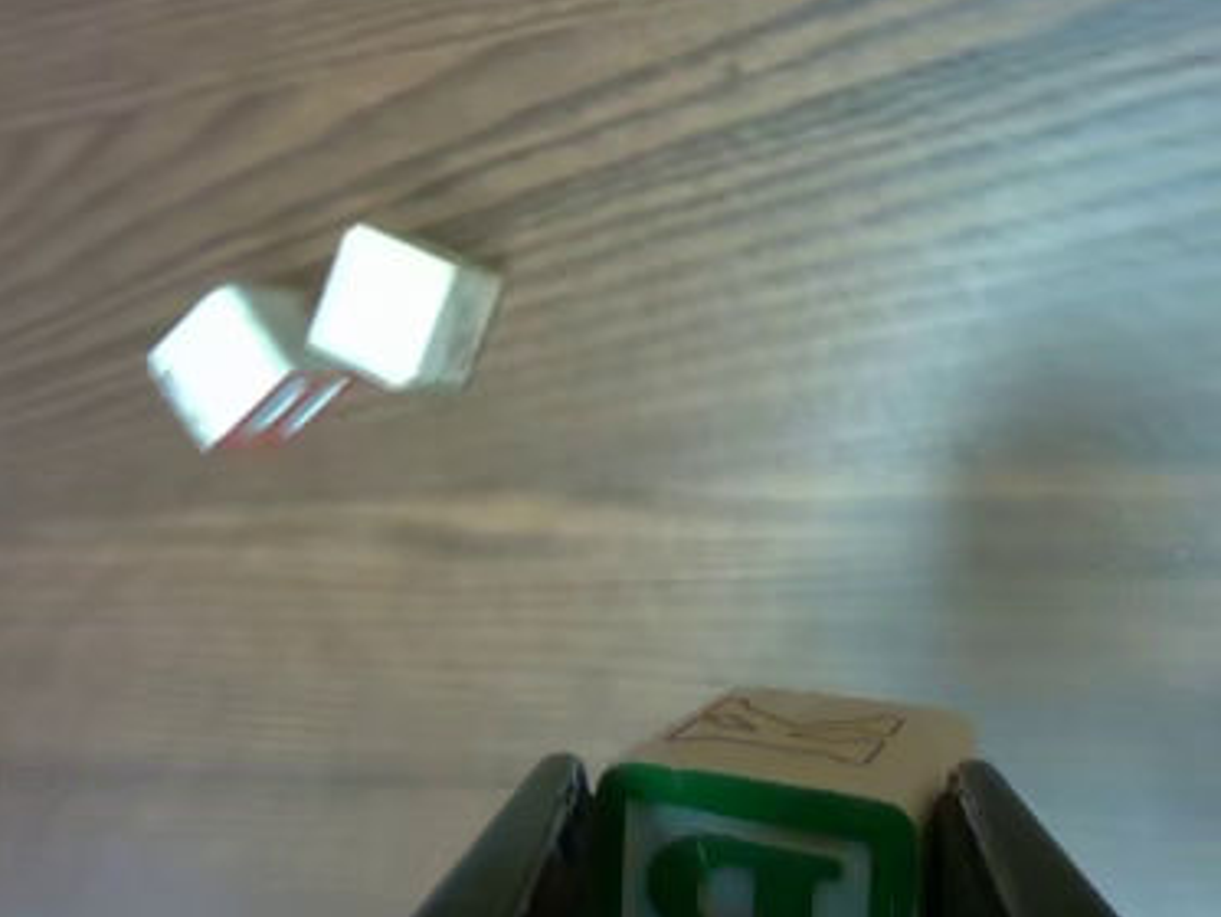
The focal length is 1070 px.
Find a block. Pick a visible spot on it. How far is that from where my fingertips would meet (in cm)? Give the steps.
Where the fingertips would meet: at (764, 822), depth ≈ 9.5 cm
Block: at (764, 810), depth ≈ 8.3 cm
Ahead = object depth - fingertip depth = 8.3 - 9.5 = -1.2 cm
Right of the fingertips ≈ 0.0 cm
Down from the fingertips ≈ -0.5 cm
Total distance = √(ahead² + right² + down²) = √((-1.2)² + 0.0² + (-0.5)²) = 1.3 cm
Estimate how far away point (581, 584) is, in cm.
27.8
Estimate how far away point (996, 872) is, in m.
0.073
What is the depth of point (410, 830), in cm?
29.4
